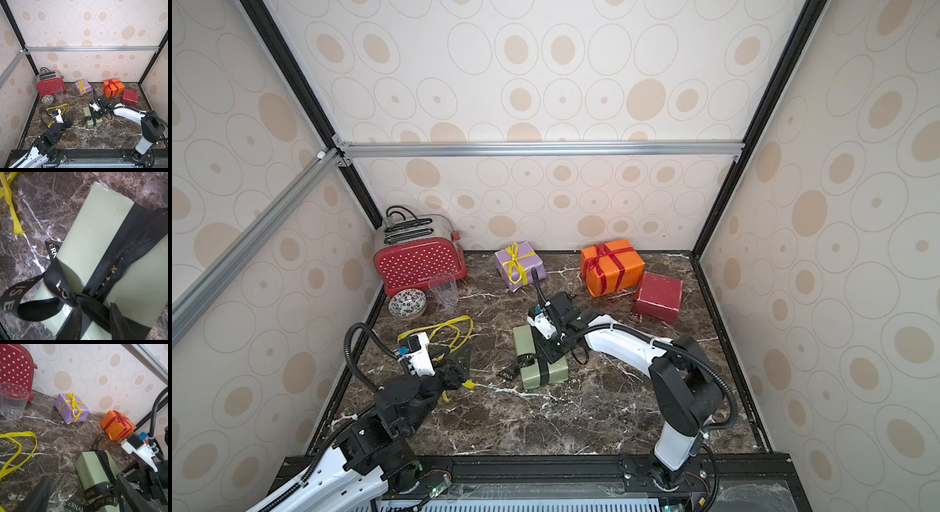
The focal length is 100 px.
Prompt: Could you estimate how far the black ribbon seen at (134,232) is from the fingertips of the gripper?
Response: That's about 8.1 cm.

